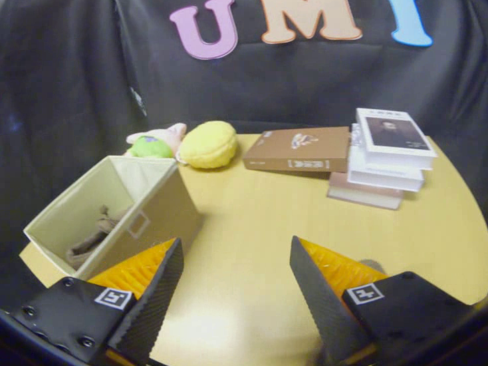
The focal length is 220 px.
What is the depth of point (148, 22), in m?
0.769
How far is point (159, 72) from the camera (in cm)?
92.6
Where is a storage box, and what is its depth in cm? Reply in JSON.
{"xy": [134, 183], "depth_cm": 45.6}
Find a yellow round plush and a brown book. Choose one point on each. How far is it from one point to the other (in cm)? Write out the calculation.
Yellow round plush: at (208, 146), depth: about 58.3 cm
Brown book: at (305, 148), depth: about 52.8 cm
Difference in the image plane: about 24.9 cm
Depth difference = 58.3 - 52.8 = 5.5 cm
Straight-line distance = sqrt(difference in the image plane^2 + depth difference^2) = sqrt(24.9^2 + 5.5^2) = 25.5 cm
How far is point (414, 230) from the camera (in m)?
0.302
